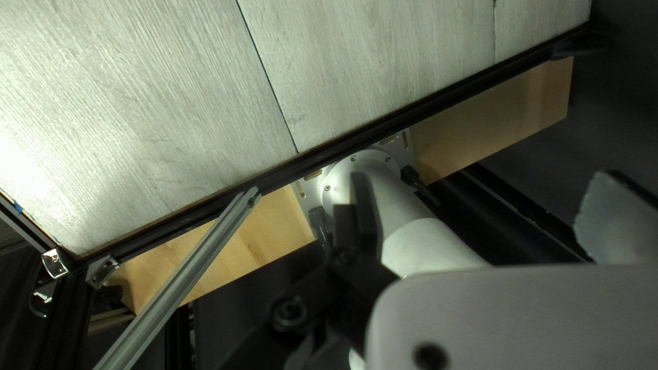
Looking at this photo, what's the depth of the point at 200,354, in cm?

79.0 cm

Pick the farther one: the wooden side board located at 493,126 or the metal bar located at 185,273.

the wooden side board

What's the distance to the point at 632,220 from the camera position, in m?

0.125 m

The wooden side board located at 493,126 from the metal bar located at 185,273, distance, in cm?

49.3 cm

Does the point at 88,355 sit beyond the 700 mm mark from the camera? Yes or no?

no

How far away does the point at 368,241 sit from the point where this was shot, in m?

0.114 m

